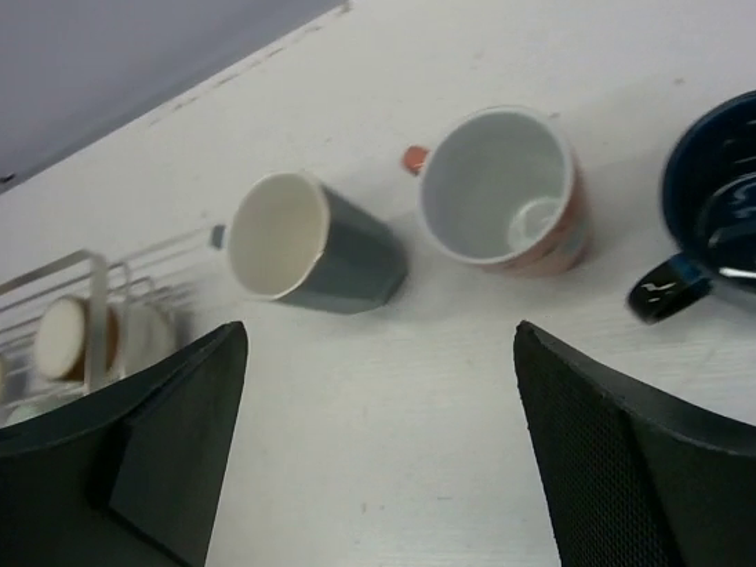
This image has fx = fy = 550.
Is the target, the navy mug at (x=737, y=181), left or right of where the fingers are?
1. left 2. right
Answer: 2
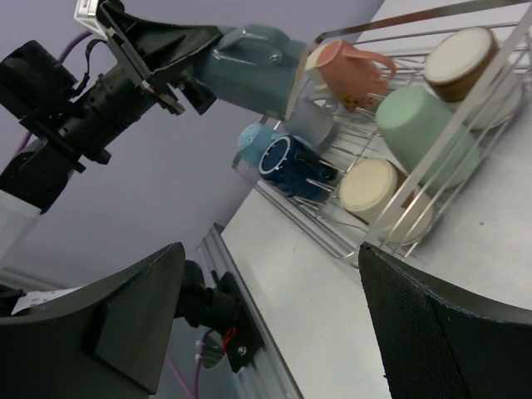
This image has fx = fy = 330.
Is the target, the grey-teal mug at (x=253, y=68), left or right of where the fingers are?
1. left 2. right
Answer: 1
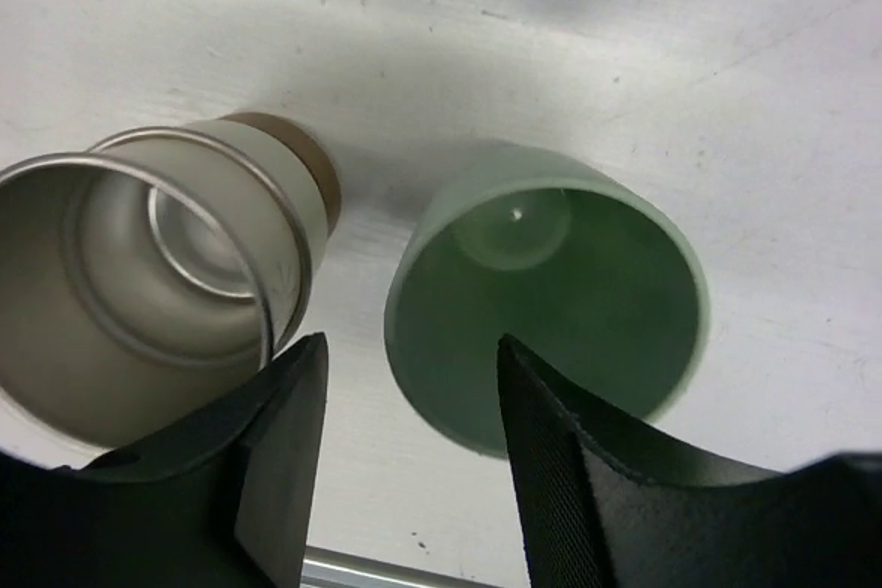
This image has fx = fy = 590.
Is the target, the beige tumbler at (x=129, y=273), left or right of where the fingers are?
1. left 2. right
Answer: 1
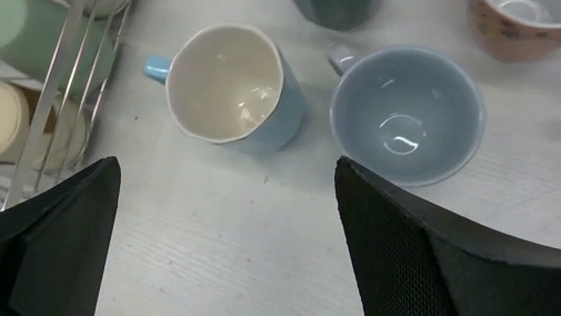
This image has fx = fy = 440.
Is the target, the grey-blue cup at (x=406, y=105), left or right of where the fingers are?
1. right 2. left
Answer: 1
